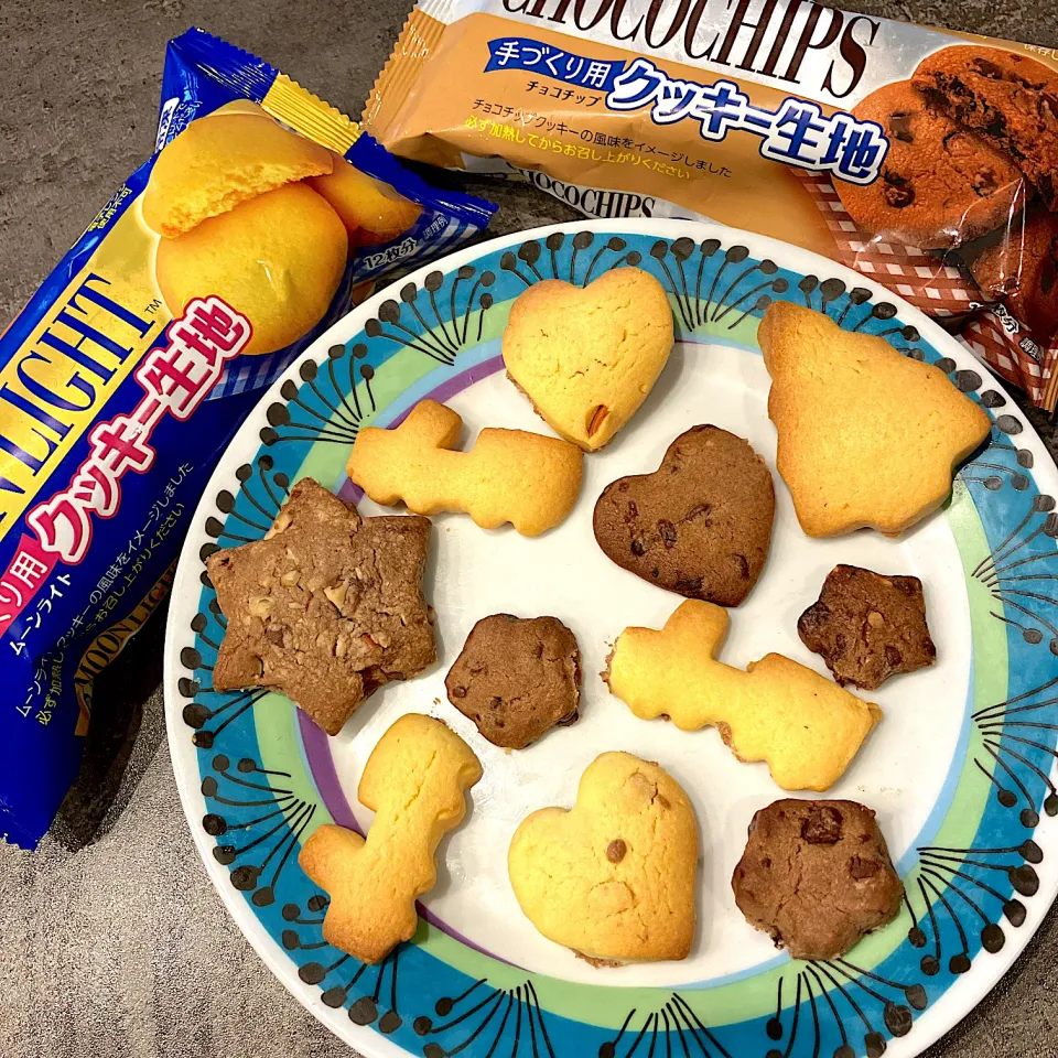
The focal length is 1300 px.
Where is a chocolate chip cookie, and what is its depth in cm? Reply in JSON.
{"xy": [323, 606], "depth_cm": 34.6}
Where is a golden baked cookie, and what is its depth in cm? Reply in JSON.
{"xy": [742, 699], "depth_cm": 33.5}
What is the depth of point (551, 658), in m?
0.340
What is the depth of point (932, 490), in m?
0.338
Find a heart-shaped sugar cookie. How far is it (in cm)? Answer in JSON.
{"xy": [611, 865], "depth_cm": 33.0}
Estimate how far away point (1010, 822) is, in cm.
33.5
